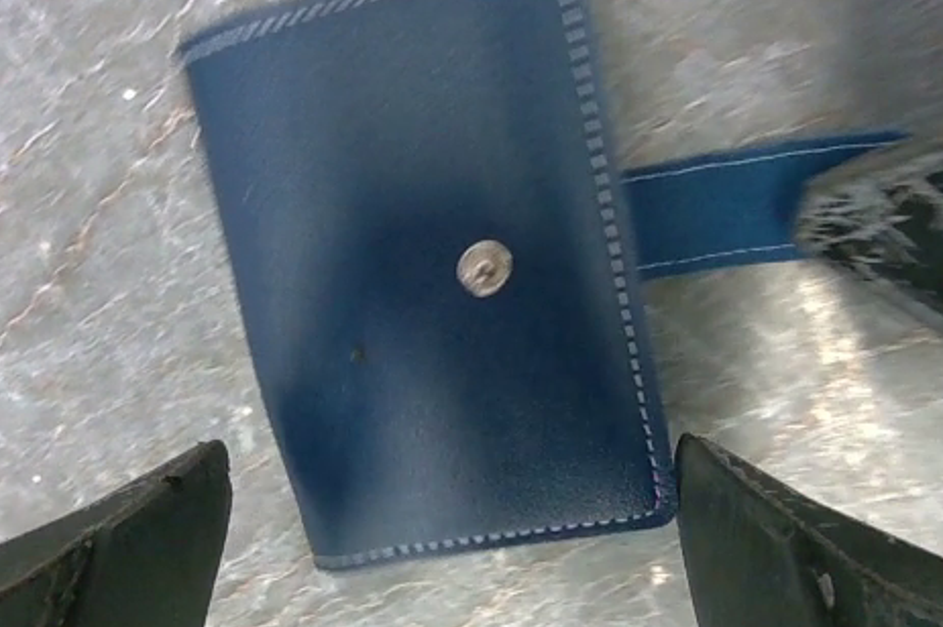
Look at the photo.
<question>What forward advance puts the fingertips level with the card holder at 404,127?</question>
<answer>38 mm</answer>
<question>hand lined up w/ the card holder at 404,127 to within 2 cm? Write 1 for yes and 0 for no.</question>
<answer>0</answer>
